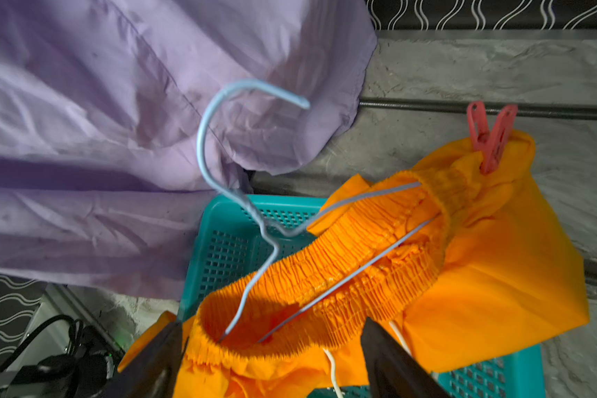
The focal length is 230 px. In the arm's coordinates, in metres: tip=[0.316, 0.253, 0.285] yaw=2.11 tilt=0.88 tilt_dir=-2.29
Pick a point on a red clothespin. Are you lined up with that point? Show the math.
Red clothespin: pixel (489, 141)
Spot straight below the gripper: (323, 317)
Offset right in the picture: about 0.138 m
Offset up in the picture: about 0.122 m
Picture right, in the arm's axes = (cos(yaw), sin(yaw)) = (cos(2.11), sin(2.11)) = (-0.513, 0.858)
Picture up, in the arm's axes = (-sin(yaw), cos(yaw)) = (-0.858, -0.513)
Move = offset right * picture right + offset up * picture up = 0.138 * (-0.513, 0.858) + 0.122 * (-0.858, -0.513) = (-0.175, 0.056) m
Goal = tip + move = (0.316, 0.253) + (-0.175, 0.056) = (0.141, 0.309) m
Length of the move = sqrt((-0.175)^2 + 0.056^2) = 0.184 m
Lined up (within 0.02 m)? 0.184 >= 0.02, so no
